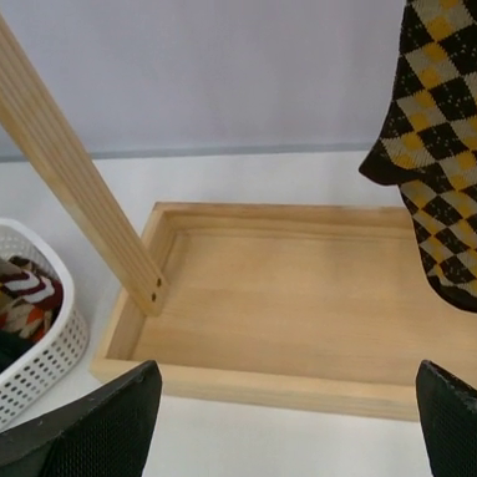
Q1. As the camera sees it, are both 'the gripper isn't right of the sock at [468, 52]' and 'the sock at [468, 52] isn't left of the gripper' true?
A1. Yes

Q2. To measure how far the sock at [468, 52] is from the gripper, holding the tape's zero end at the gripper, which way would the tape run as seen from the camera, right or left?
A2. Right

